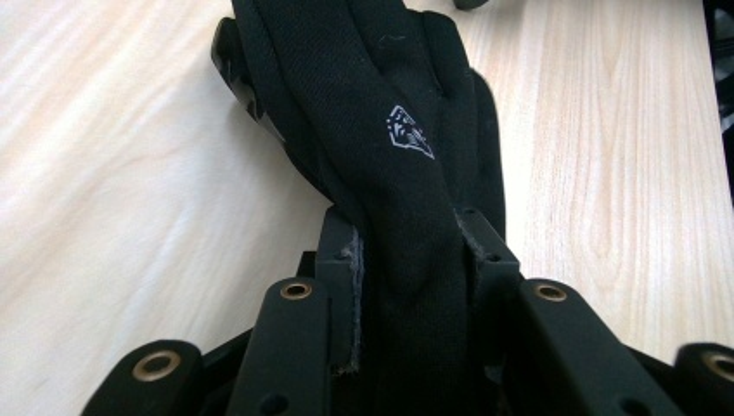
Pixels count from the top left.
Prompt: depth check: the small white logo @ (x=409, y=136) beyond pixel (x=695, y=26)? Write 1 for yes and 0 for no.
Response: 0

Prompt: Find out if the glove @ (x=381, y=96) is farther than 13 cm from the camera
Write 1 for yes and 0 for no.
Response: 0

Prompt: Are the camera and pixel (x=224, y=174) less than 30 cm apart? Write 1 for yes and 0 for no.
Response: 1

